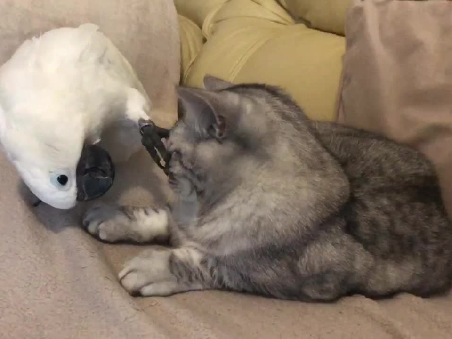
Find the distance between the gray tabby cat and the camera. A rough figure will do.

about 87 cm

